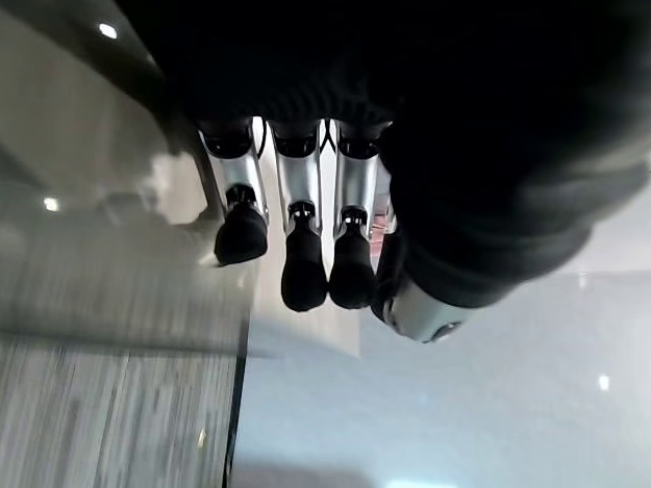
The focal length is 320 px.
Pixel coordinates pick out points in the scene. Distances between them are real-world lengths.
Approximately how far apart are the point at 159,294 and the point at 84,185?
1.95 inches

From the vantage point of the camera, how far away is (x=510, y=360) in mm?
1289

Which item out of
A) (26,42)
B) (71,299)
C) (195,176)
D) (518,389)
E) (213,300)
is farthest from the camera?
(518,389)

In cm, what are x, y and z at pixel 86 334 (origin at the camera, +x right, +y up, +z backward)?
(-7.0, -2.7, -9.8)

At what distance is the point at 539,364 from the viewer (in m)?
1.252

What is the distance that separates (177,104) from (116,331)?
76 mm

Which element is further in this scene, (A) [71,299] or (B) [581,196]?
(A) [71,299]

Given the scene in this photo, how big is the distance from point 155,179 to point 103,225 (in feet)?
0.071

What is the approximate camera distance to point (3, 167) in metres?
0.070

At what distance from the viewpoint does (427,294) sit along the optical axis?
0.089 meters

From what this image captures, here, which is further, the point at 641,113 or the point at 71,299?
the point at 71,299

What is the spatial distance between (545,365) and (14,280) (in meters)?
1.574

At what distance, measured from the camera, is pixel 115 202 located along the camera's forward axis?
9.5 cm

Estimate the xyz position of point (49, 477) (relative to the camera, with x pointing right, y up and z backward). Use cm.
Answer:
(-64.8, -54.8, -74.5)

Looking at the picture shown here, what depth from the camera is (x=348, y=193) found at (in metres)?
0.133

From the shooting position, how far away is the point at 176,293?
13.1cm

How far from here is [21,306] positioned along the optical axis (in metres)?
0.078

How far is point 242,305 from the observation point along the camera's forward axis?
0.187 meters

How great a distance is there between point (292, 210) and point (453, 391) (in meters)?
1.458

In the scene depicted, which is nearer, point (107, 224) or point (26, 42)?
point (26, 42)

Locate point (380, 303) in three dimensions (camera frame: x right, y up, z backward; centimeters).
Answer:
(2.1, -2.3, -12.1)

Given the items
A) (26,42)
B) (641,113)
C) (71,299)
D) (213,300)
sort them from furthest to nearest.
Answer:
(213,300)
(71,299)
(26,42)
(641,113)
